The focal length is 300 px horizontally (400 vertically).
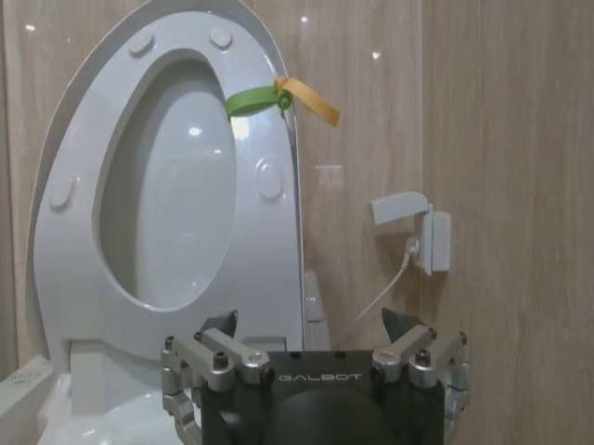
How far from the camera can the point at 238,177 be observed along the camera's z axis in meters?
0.421

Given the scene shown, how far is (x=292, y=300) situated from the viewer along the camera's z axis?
0.408 m

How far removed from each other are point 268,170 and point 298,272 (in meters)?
0.113

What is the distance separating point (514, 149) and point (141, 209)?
57.2cm

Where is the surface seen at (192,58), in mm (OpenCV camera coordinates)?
(-175, -204, 495)

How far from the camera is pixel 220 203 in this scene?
0.491 m

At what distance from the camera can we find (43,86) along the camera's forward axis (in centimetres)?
79.9

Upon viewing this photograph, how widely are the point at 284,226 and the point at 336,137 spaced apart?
42.4 centimetres

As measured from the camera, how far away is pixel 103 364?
0.448m

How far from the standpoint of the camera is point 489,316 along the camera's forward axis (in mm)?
494

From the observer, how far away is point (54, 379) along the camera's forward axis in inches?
19.23

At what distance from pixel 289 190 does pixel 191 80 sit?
0.803 ft

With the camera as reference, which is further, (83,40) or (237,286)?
(83,40)

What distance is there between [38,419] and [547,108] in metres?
0.779

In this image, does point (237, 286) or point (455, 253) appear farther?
point (455, 253)

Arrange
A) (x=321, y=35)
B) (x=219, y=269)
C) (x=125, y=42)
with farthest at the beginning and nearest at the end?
(x=321, y=35) → (x=125, y=42) → (x=219, y=269)

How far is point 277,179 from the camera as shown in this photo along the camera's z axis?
0.415m

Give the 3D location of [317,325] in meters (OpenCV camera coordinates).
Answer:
(0.036, 0.147, 0.589)

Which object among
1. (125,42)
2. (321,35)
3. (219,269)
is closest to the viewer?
(219,269)

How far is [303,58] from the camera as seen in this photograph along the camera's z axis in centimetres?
77.0

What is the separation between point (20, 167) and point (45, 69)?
0.207 meters

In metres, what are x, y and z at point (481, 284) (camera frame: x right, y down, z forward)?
(0.313, 0.077, 0.518)
